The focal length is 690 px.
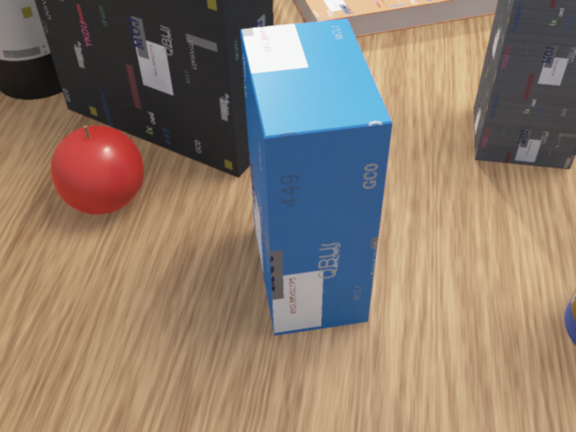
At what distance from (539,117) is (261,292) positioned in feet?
0.780

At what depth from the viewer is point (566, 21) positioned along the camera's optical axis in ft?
1.444

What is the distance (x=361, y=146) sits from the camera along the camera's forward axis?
32.4cm

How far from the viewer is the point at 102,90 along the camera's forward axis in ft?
1.777

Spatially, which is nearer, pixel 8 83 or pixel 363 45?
pixel 8 83

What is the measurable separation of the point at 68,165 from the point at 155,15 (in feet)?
0.377

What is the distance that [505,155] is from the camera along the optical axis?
52.6 cm

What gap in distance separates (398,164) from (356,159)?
211 millimetres

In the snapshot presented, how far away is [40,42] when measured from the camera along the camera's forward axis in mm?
563

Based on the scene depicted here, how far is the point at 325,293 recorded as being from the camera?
403 mm

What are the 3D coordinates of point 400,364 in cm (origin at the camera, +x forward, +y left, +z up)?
(41.2, -6.8, -8.9)

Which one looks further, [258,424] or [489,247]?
[489,247]

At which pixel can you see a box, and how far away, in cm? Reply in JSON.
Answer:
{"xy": [315, 171], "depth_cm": 33.0}

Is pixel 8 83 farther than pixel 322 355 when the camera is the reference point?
Yes

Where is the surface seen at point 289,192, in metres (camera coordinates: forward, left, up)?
(0.338, -0.001, 0.012)

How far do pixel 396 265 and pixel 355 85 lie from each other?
0.544 ft

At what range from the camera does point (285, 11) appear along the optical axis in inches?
27.25

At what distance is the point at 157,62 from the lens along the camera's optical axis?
0.485 meters
